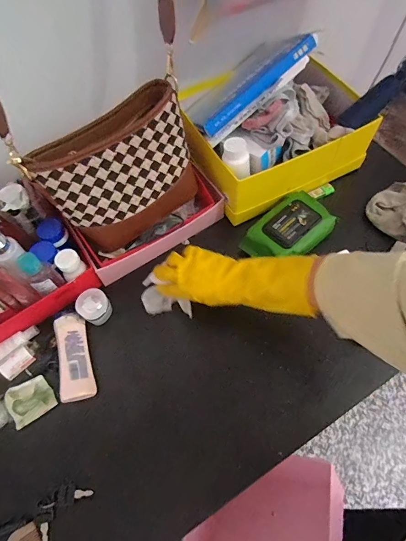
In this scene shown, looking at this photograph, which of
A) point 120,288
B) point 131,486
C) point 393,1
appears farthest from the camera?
point 393,1

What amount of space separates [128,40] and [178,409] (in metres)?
0.571

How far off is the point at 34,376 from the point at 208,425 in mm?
270

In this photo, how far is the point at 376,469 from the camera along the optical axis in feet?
3.518

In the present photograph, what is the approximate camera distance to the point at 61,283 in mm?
536

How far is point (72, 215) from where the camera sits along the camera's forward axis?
19.71 inches

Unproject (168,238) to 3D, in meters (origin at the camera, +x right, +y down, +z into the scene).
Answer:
(-0.062, -0.057, 0.604)

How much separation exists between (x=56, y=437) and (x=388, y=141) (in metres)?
1.963

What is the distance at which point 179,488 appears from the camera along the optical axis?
0.465m

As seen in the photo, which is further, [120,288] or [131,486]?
[120,288]

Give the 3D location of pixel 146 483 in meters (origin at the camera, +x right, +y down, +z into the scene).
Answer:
(-0.077, 0.293, 0.465)

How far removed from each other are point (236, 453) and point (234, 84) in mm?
639

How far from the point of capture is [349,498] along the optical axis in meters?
1.032

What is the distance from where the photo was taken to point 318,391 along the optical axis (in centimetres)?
50.6

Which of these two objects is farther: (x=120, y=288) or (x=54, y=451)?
(x=120, y=288)

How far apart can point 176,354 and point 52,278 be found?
0.747 feet

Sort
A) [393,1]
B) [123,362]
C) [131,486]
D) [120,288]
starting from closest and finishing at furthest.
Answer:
[131,486] < [123,362] < [120,288] < [393,1]

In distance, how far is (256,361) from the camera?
1.777ft

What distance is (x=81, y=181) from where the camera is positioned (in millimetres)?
468

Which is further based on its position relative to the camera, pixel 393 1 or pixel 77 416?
pixel 393 1

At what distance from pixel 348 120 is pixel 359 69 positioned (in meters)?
0.773

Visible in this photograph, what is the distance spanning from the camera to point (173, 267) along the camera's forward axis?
0.517 metres

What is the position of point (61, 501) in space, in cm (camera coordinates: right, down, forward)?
(-18.8, 30.6, 44.9)
